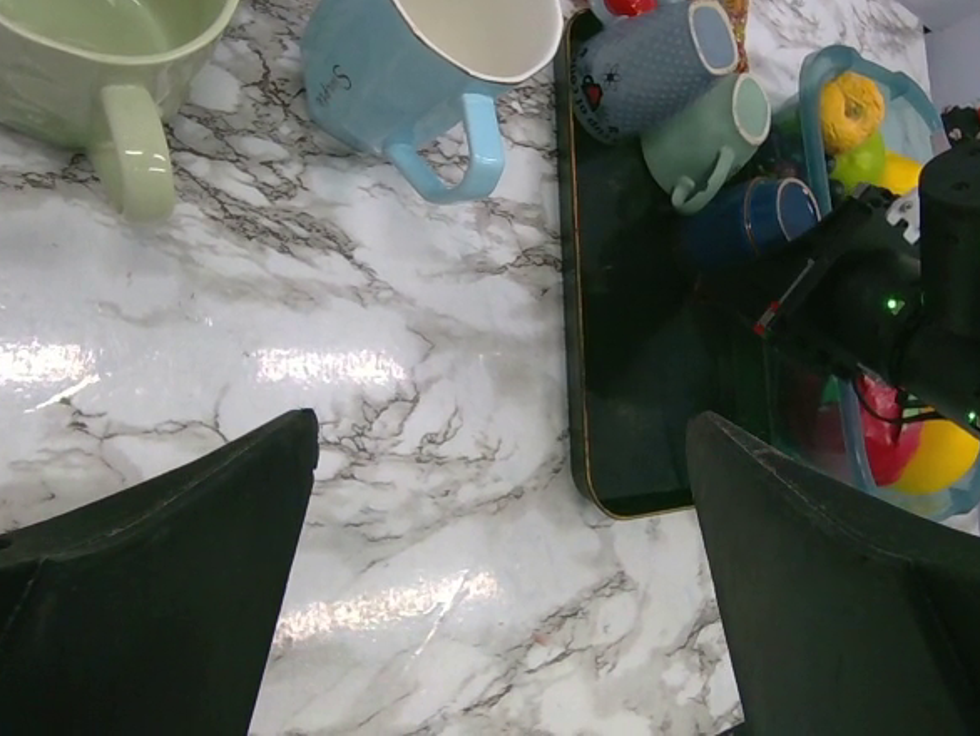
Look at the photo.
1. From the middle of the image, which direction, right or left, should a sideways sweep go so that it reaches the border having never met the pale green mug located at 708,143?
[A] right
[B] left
B
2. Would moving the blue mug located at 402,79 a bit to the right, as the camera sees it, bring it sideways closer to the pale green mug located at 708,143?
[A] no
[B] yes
B
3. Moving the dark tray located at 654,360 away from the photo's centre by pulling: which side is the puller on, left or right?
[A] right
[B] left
A
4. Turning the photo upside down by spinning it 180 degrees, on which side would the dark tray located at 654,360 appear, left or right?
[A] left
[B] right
A
